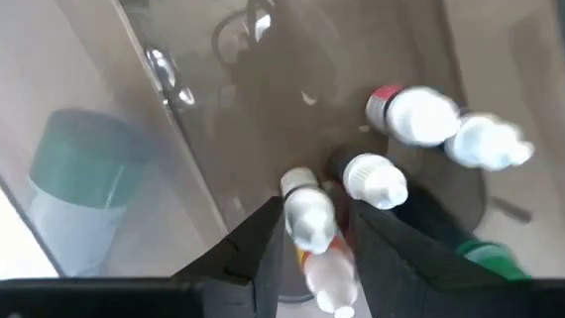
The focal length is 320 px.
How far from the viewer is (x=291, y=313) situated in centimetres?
16.4

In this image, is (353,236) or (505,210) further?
(505,210)

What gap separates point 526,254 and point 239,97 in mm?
169

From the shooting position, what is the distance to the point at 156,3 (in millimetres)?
124

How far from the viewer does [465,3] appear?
13.2 cm

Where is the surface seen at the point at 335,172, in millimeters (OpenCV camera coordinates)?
(23, 6, 142)

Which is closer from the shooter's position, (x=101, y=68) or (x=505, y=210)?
(x=101, y=68)

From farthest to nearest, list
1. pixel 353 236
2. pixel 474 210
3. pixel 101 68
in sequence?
pixel 474 210
pixel 101 68
pixel 353 236

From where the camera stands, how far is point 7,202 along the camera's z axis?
13.8cm

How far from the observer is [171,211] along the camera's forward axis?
0.476 feet

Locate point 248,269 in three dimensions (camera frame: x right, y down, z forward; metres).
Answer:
(-0.007, 0.021, 0.062)

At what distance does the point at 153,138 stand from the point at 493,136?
126mm

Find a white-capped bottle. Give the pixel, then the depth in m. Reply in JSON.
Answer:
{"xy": [309, 221], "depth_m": 0.103}

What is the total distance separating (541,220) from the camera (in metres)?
0.16

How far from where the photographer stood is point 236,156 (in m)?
0.14

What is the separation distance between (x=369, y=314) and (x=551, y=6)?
6.58 inches

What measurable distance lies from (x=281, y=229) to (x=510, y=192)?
0.426 feet

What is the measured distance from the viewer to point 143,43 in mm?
127
